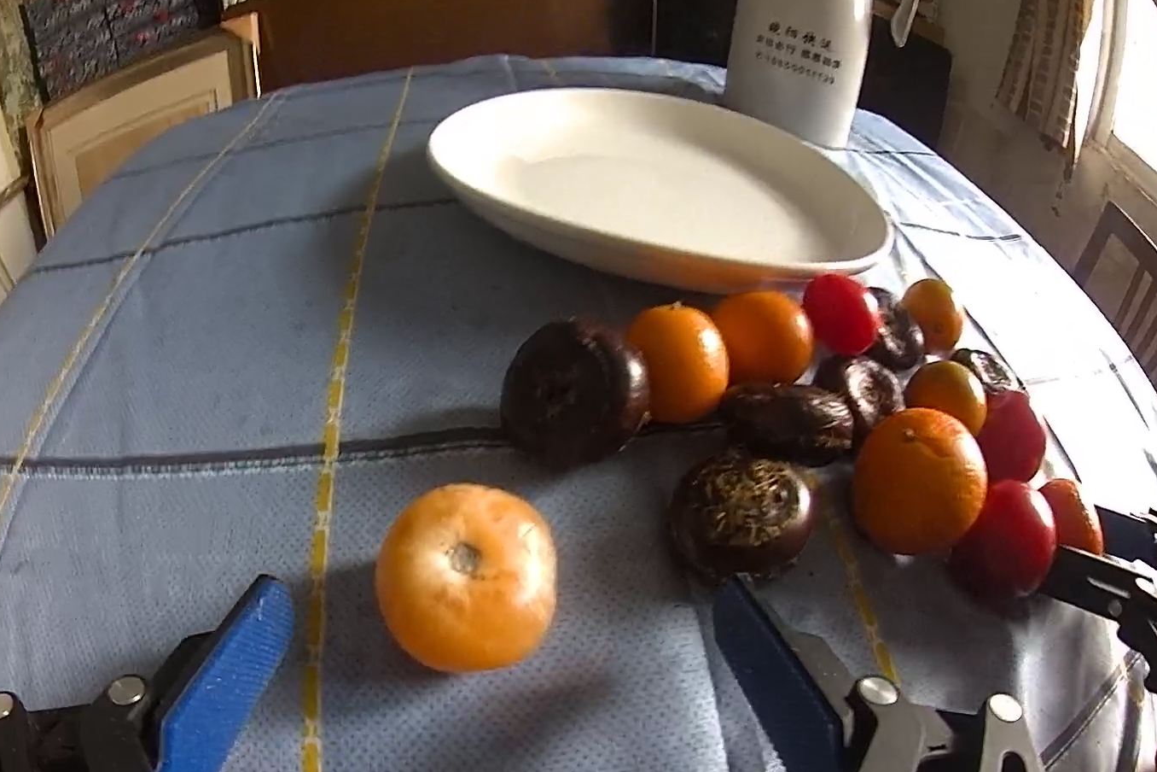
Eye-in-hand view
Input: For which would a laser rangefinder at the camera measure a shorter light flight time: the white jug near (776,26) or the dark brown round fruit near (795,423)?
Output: the dark brown round fruit
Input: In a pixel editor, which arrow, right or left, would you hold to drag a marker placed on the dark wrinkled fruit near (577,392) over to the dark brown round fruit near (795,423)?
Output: right
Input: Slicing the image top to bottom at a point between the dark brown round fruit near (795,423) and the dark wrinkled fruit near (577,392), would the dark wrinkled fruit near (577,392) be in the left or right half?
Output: left
